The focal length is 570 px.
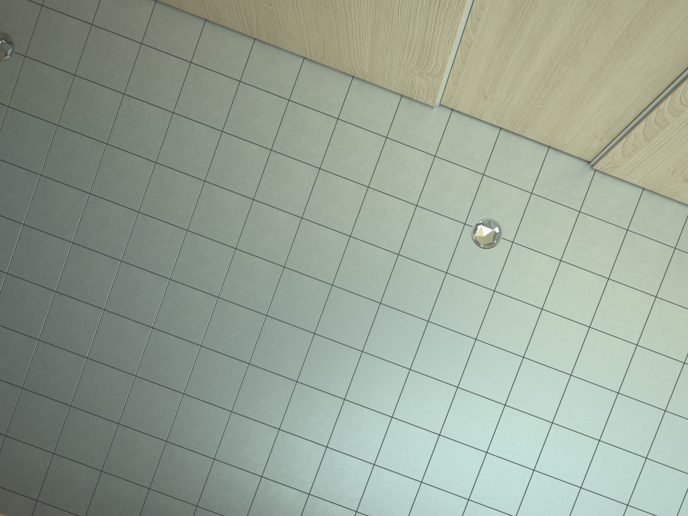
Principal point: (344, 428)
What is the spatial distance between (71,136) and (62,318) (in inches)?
44.2

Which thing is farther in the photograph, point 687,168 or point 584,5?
point 687,168

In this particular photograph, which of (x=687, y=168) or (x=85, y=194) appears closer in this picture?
(x=687, y=168)

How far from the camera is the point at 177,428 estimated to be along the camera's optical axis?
3.63 m

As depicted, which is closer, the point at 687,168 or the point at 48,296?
the point at 687,168

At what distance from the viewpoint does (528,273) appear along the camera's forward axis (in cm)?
359

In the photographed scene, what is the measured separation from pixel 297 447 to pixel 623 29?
2653 mm

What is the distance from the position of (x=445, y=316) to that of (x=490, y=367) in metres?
0.43

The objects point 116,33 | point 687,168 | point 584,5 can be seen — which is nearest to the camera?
point 584,5

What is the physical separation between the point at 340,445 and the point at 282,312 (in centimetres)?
92

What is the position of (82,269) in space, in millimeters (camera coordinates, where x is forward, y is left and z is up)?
(3578, 1636, 997)

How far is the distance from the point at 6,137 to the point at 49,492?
2.22 metres

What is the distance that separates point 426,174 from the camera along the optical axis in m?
3.56

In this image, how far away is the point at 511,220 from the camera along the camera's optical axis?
11.7 feet

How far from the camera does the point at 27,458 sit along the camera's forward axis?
3634 mm

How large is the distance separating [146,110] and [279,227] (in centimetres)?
109

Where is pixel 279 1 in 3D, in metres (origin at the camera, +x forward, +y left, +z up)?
(3.08, 0.35, 2.31)

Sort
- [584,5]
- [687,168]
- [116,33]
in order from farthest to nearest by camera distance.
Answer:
[116,33], [687,168], [584,5]

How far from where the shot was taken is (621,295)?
142 inches

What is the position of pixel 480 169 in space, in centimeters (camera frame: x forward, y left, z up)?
(356, -85, 162)

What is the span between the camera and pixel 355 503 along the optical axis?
3654 mm

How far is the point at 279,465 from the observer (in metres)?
3.64

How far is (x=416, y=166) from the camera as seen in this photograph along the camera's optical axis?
3.56m
